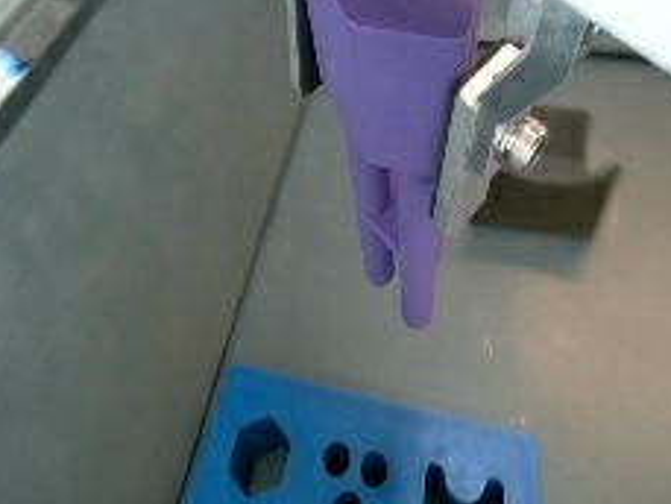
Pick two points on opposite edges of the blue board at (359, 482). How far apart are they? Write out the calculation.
Physical span ≈ 23.4 cm
Edges: (191, 482), (537, 482)
Apparent span = 537 - 191 = 346 px
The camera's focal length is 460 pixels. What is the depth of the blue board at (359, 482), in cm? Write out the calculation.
Distance from the camera = focal length * physical span / apparent span = 460 * 23.4 / 346 = 31.1 cm
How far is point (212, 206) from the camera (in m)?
0.440
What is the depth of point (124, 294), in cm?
36.3
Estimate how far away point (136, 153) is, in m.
0.399
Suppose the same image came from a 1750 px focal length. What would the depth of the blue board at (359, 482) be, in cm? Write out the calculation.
Distance from the camera = focal length * physical span / apparent span = 1750 * 23.4 / 346 = 118.4 cm
